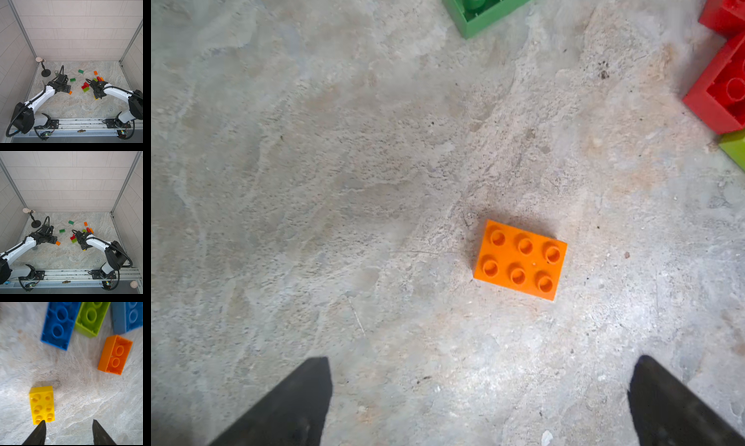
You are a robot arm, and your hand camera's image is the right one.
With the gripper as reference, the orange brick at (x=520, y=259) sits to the right.
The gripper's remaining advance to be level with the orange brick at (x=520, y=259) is 3 inches.
